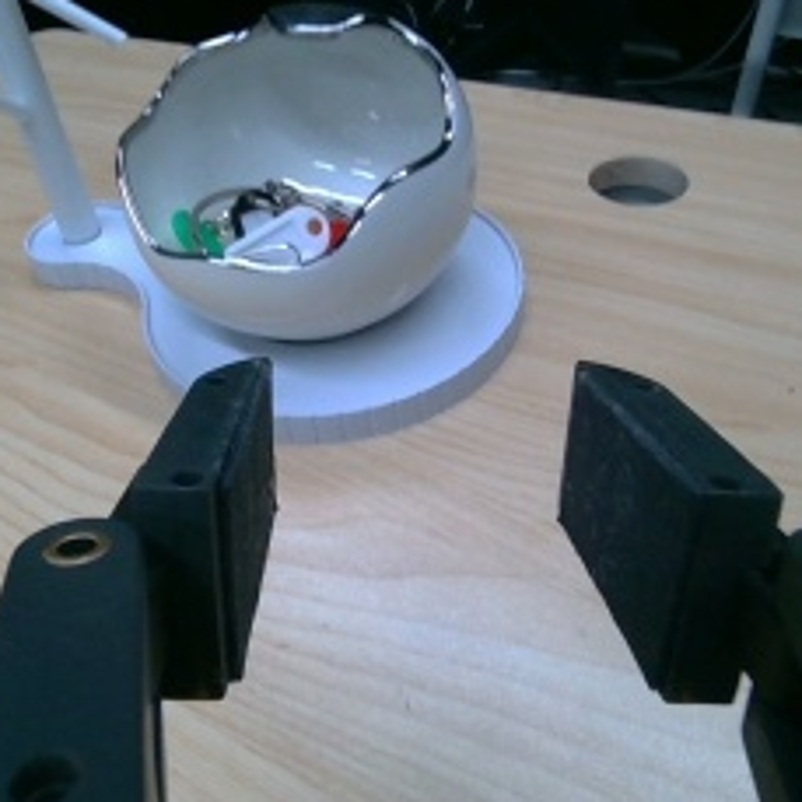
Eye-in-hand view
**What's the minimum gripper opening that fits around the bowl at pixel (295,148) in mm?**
126 millimetres.

